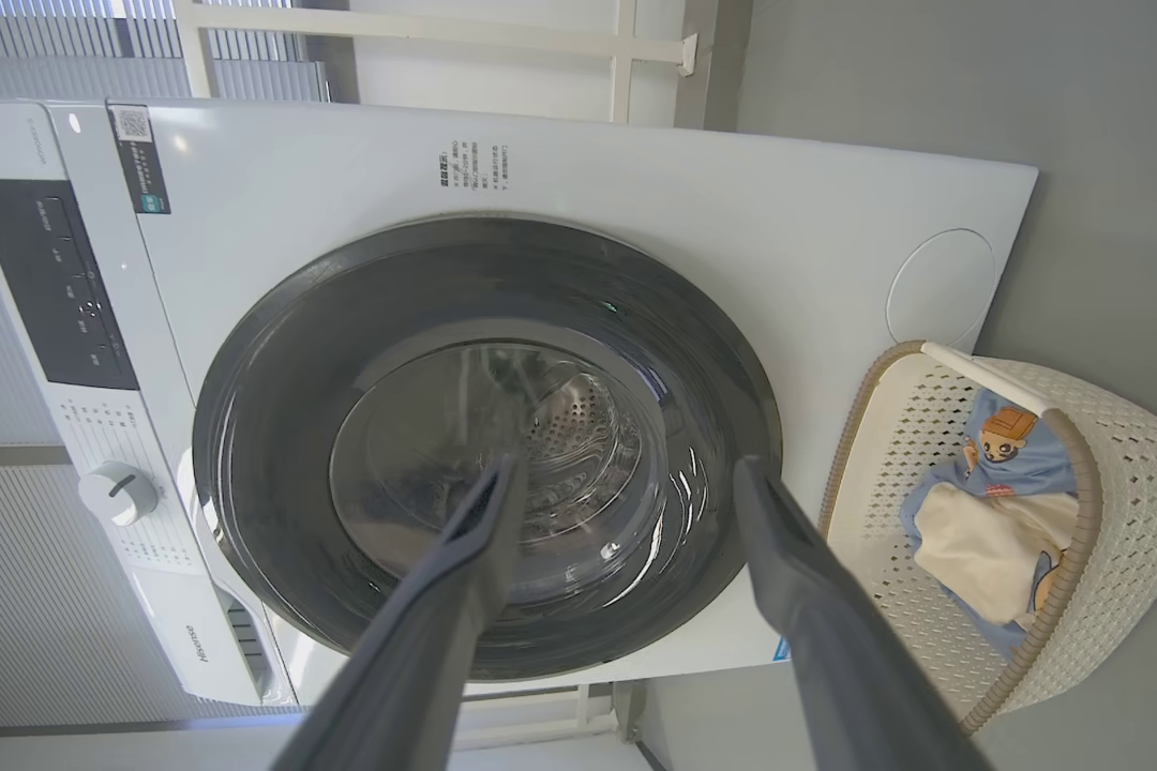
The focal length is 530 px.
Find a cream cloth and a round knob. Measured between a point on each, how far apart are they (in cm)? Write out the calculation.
Cream cloth: at (988, 537), depth ≈ 38.2 cm
Round knob: at (117, 490), depth ≈ 40.3 cm
Offset across the image ≈ 67.1 cm
Depth offset = 40.3 - 38.2 = 2.1 cm
Distance = √(offset across the image² + depth offset²) = √(67.1² + 2.1²) = 67.1 cm
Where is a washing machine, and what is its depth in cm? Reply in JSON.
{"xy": [341, 296], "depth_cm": 33.0}
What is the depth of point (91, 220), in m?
0.331
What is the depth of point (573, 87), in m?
1.103
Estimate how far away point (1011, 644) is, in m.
0.422
